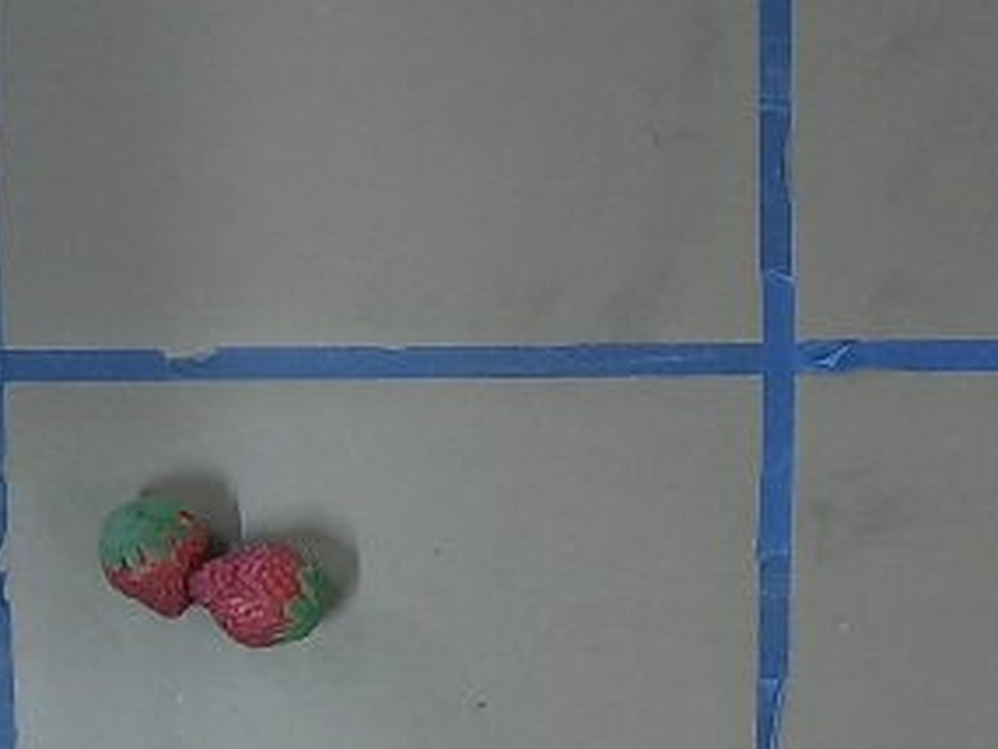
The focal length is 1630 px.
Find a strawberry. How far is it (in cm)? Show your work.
Location: (264, 593)
Endpoints: (229, 554), (302, 634)
Size in pixels = sqrt((302 - 229)^2 + (634 - 554)^2) = 108 px
Actual size: about 3.2 cm
Depth = focal length * actual size / size in pixels = 1630 * 3.2 / 108 = 48.3 cm
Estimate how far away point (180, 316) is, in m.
0.497
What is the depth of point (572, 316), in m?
0.498
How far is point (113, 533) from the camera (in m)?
0.479
